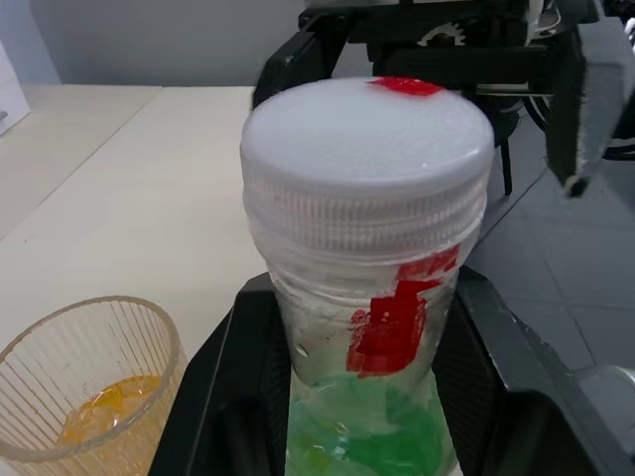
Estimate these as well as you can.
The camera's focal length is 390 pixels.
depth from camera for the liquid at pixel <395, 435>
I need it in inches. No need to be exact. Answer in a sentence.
The liquid at pixel <395, 435> sits about 3 in away.
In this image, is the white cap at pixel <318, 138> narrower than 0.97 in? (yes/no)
no
